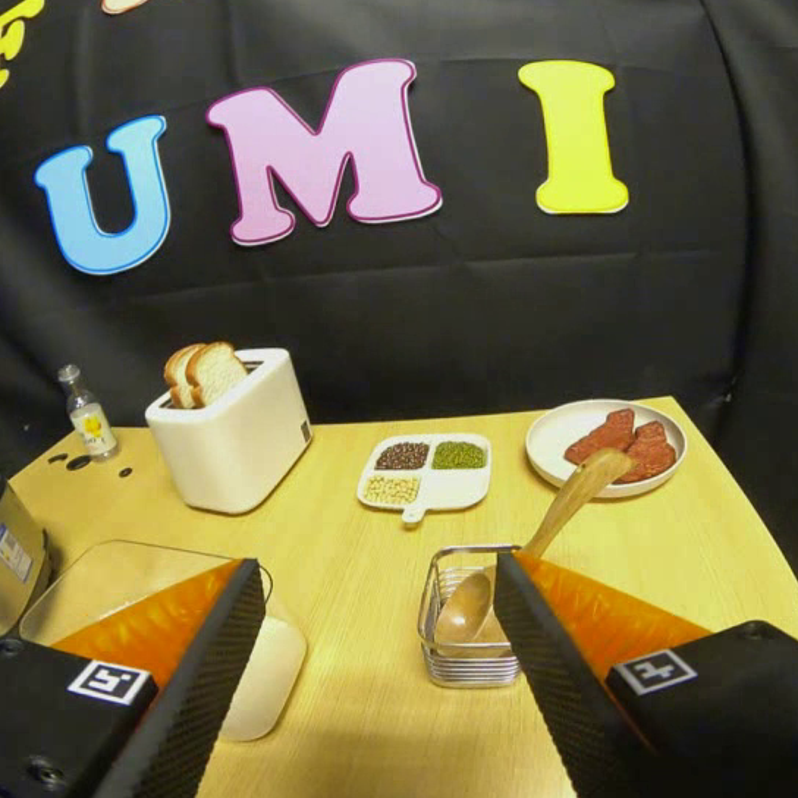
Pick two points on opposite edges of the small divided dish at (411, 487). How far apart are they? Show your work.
Actual size ≈ 15.8 cm
Edges: (358, 483), (490, 477)
Apparent size = √((490 − 358)² + (483 − 477)²) = 132 px
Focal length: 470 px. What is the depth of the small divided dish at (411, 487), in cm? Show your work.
Depth = focal length × actual size ÷ apparent size = 470 × 15.8 ÷ 132 = 56.3 cm
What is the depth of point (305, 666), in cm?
30.7
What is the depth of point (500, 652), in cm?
23.5
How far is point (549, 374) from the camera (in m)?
0.79
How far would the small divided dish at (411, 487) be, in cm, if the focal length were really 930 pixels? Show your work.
Depth = focal length × actual size ÷ apparent size = 930 × 15.8 ÷ 132 = 111.3 cm
